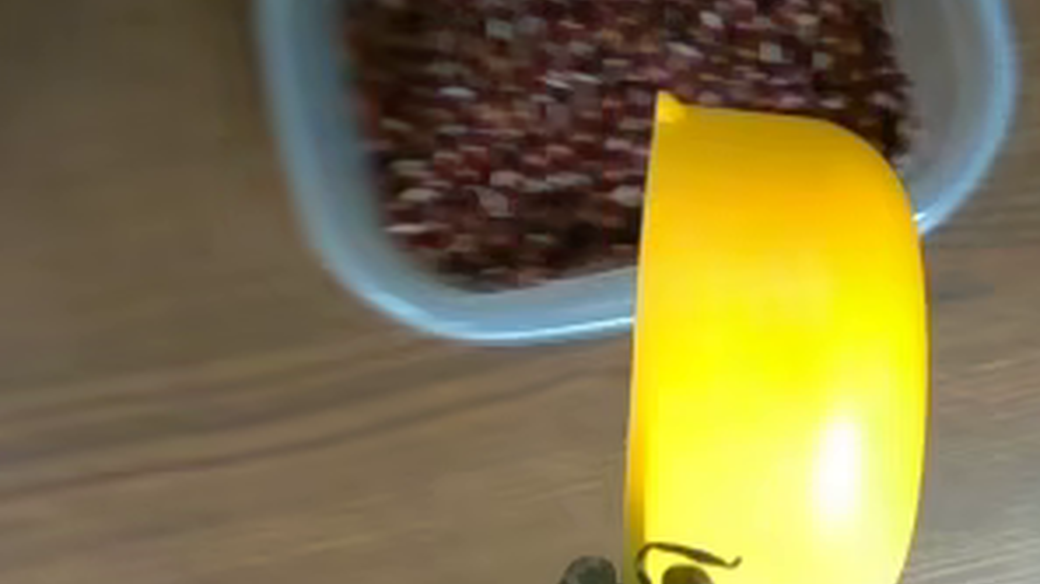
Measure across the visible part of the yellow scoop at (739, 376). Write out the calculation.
Physical size ≈ 2.7 cm
Endpoints: (636, 371), (926, 386)
Size in pixels = √((926 − 636)² + (386 − 371)²) = 290 px
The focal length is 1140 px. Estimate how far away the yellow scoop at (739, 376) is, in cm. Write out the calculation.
Distance from the camera = focal length × physical size ÷ size in pixels = 1140 × 2.7 ÷ 290 = 10.6 cm
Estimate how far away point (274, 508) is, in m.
0.31
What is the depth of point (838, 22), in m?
0.29
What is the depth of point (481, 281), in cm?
26.6
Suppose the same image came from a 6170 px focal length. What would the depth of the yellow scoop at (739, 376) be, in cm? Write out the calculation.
Distance from the camera = focal length × physical size ÷ size in pixels = 6170 × 2.7 ÷ 290 = 57.4 cm
